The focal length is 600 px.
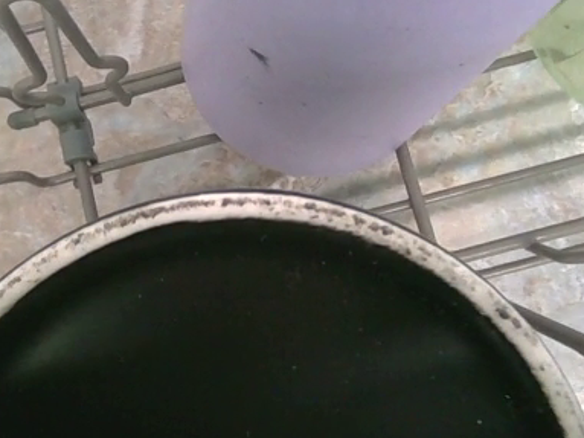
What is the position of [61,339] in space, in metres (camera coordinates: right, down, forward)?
(-0.033, 0.017, 0.083)

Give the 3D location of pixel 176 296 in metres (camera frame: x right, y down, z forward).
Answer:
(-0.017, 0.011, 0.086)

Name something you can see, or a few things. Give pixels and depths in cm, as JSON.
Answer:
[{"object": "black mug", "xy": [234, 428], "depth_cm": 9.1}]

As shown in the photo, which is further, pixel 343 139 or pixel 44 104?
pixel 44 104

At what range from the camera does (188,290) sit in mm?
86

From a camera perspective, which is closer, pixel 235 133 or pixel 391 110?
pixel 391 110

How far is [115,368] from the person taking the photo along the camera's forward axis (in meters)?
0.09

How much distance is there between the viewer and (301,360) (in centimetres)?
9.3

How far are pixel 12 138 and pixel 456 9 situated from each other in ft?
0.68

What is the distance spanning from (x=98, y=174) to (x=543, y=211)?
169mm

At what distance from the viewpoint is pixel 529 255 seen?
23.9 centimetres

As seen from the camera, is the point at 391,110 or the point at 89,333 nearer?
the point at 89,333

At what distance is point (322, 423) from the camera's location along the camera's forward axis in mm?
93

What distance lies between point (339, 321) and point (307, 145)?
0.256ft

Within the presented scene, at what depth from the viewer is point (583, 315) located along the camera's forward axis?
23.6cm

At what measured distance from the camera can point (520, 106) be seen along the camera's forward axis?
0.808 feet

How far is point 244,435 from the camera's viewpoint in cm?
9.1
